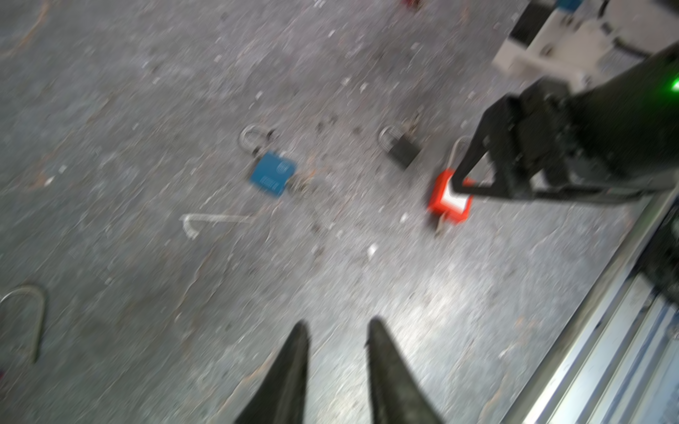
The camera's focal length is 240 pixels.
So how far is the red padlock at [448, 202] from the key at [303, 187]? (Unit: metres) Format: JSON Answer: {"estimate_m": 0.158}
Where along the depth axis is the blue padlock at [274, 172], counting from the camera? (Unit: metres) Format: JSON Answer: {"estimate_m": 0.247}
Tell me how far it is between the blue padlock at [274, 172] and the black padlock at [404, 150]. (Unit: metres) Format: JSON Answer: {"estimate_m": 0.153}
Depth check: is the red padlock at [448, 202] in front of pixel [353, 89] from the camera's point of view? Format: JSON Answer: {"estimate": true}
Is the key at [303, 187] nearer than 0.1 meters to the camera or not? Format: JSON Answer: {"estimate": false}
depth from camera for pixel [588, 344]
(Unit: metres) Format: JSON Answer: {"estimate_m": 0.260}
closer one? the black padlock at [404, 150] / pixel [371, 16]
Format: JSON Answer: {"estimate": "black padlock at [404, 150]"}
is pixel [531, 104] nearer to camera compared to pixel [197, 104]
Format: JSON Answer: {"estimate": true}
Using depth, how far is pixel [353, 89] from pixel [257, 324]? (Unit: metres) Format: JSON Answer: {"estimate_m": 0.274}
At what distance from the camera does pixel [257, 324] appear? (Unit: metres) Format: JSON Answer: {"estimate_m": 0.219}
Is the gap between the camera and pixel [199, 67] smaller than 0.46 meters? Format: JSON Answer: {"estimate": true}
